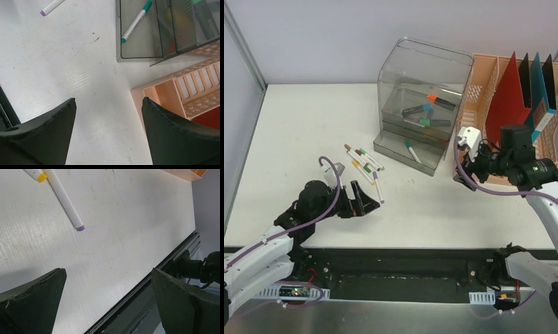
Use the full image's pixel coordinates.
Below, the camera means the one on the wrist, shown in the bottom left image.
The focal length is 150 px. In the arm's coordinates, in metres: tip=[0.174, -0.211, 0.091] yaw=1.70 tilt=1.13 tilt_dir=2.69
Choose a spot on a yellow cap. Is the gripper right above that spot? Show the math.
Yellow cap: pixel (42, 177)
Spot straight below the gripper: (64, 266)
Error right in the picture ≈ -0.033 m
Error up in the picture ≈ 0.105 m
Picture right, in the arm's axes = (cos(yaw), sin(yaw)) = (cos(1.70), sin(1.70)) = (-0.129, 0.992)
Picture up, in the arm's axes = (-sin(yaw), cos(yaw)) = (-0.992, -0.129)
Move = error right * picture right + error up * picture up = -0.033 * (-0.129, 0.992) + 0.105 * (-0.992, -0.129) = (-0.100, -0.046) m
New position = tip + move = (0.174, -0.211) + (-0.100, -0.046) = (0.074, -0.257) m
Length of the move = sqrt((-0.100)^2 + (-0.046)^2) = 0.110 m
Lined up (within 0.02 m)? 0.110 >= 0.02, so no
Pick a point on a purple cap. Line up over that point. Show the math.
Purple cap: pixel (66, 202)
Spot straight below the gripper: (64, 266)
Error right in the picture ≈ -0.002 m
Error up in the picture ≈ 0.084 m
Picture right, in the arm's axes = (cos(yaw), sin(yaw)) = (cos(1.70), sin(1.70)) = (-0.129, 0.992)
Picture up, in the arm's axes = (-sin(yaw), cos(yaw)) = (-0.992, -0.129)
Move = error right * picture right + error up * picture up = -0.002 * (-0.129, 0.992) + 0.084 * (-0.992, -0.129) = (-0.083, -0.013) m
New position = tip + move = (0.174, -0.211) + (-0.083, -0.013) = (0.091, -0.224) m
Length of the move = sqrt((-0.083)^2 + (-0.013)^2) = 0.084 m
Lined up already (within 0.02 m)? 0.084 >= 0.02, so no
